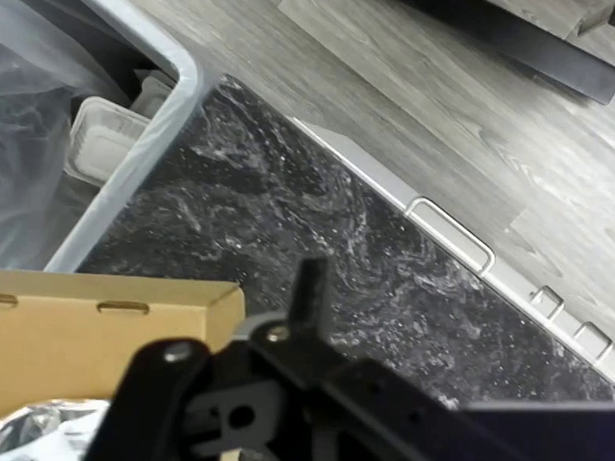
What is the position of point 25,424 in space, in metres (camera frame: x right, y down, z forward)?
(-0.193, 0.135, 0.424)

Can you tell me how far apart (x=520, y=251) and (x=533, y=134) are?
0.922 ft

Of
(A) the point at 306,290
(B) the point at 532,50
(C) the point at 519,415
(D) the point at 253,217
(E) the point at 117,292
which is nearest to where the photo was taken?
(C) the point at 519,415

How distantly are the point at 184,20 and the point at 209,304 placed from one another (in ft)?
3.760

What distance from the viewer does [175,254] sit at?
0.497 m

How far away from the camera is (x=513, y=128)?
1293mm

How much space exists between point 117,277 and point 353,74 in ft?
3.215

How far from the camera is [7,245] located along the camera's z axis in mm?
764

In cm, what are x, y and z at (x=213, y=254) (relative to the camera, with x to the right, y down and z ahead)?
(-7.7, 2.0, 49.2)

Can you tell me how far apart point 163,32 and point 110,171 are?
46.0 centimetres

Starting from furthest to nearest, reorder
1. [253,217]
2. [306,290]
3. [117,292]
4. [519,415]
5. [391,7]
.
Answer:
[391,7]
[253,217]
[117,292]
[306,290]
[519,415]

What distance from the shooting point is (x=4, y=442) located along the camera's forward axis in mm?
415

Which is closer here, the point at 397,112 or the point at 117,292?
the point at 117,292

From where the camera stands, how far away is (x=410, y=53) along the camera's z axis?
1316mm

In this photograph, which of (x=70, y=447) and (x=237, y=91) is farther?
(x=237, y=91)

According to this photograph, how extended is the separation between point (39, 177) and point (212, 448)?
87.7cm

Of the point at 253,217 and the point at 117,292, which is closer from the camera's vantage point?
the point at 117,292

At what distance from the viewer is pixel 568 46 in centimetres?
119.3

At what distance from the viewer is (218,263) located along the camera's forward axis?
49.2 centimetres

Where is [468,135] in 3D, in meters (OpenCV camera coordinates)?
(0.382, -0.227, 1.314)

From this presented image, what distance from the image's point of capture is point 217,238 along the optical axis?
1.606 ft

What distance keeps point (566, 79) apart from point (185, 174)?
1.025m

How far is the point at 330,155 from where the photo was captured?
0.466 meters
